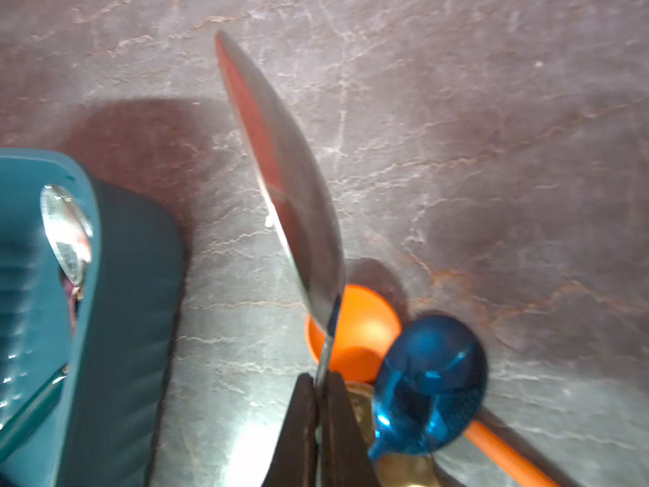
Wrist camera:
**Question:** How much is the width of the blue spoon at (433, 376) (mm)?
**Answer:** Close to 45 millimetres.

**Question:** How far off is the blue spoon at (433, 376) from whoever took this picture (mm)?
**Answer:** It's about 131 millimetres away.

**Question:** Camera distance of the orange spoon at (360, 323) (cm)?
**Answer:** Somewhere near 15.2 centimetres.

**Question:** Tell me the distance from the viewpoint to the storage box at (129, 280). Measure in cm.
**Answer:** I'd say 14.8 centimetres.

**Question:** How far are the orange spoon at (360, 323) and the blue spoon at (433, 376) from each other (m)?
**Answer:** 0.038 metres

